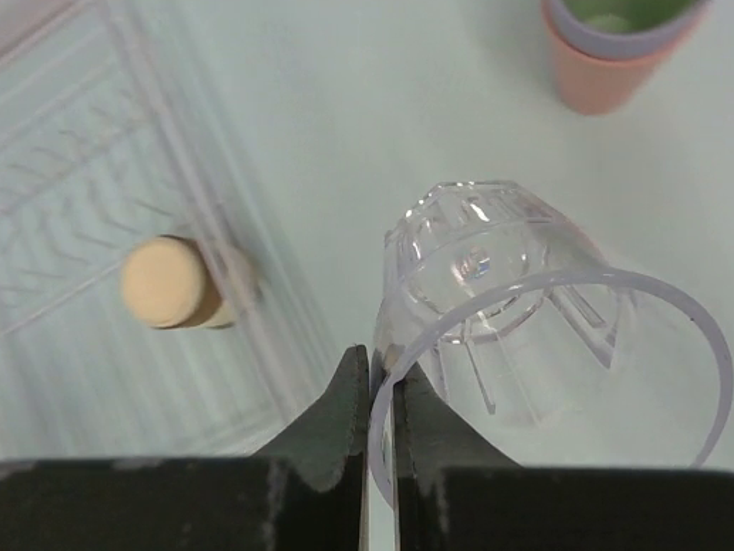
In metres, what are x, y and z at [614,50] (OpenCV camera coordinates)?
(0.124, -0.113, 0.277)

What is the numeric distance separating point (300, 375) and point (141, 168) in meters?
0.246

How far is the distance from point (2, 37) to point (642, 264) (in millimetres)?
626

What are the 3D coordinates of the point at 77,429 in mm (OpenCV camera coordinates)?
(-280, 150, 538)

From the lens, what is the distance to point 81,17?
21.70 inches

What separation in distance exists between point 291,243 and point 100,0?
308 mm

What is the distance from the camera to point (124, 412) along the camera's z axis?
1.720 feet

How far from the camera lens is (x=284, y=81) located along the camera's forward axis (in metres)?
0.489

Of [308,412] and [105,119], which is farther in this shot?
[105,119]

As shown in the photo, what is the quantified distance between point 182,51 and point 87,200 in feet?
0.550

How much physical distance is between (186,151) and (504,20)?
0.968ft

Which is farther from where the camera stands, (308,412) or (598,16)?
(598,16)

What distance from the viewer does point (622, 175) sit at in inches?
16.05

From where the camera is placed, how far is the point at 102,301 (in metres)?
0.534

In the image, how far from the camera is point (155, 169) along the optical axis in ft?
1.715

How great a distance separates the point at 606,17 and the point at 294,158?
0.262 m

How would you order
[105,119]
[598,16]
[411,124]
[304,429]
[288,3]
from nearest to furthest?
[304,429] < [598,16] < [411,124] < [288,3] < [105,119]

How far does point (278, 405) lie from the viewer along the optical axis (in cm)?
48.0

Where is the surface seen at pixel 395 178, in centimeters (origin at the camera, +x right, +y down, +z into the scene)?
(2.4, -7.9, 45.7)

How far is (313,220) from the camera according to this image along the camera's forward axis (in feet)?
1.565

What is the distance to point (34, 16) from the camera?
0.555 m

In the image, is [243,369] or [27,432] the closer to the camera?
[243,369]

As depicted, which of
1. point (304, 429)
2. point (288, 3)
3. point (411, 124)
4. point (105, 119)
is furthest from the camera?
point (105, 119)
